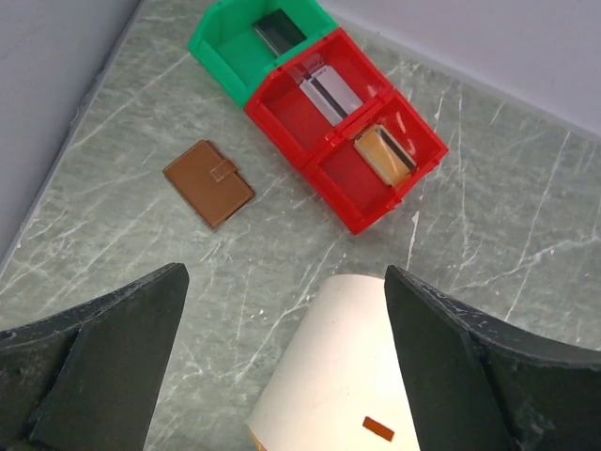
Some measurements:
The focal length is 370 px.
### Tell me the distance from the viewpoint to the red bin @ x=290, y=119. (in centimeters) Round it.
56 cm

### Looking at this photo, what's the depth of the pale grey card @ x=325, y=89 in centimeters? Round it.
58 cm

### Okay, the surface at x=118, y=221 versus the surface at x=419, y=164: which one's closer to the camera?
the surface at x=118, y=221

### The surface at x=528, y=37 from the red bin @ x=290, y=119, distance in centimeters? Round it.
40 cm

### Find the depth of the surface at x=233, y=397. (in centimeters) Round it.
46 cm

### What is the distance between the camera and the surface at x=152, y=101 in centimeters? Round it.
52 cm

